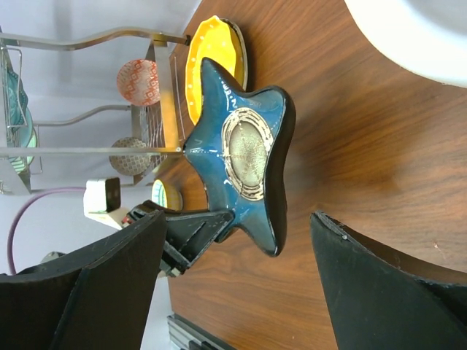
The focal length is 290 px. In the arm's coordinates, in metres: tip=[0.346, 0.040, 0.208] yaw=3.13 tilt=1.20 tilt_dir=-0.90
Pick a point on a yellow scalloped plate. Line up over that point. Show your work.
Yellow scalloped plate: pixel (216, 41)
Spot straight below the gripper: (426, 192)
Gap right in the picture ≈ -0.324 m
Gap up in the picture ≈ 0.231 m
Picture right, in the arm's axes = (cos(yaw), sin(yaw)) = (cos(3.13), sin(3.13)) = (-1.000, 0.012)
Picture up, in the arm's axes = (-sin(yaw), cos(yaw)) = (-0.012, -1.000)
Move = gap right · picture right + gap up · picture up = -0.324 · (-1.000, 0.012) + 0.231 · (-0.012, -1.000) = (0.321, -0.235) m
Target = tip + move = (0.346, 0.040) + (0.321, -0.235) = (0.667, -0.195) m
Length of the move = √(0.321² + (-0.235)²) = 0.398 m
Lined up to begin with (within 0.02 m)? 0.398 ≥ 0.02, so no
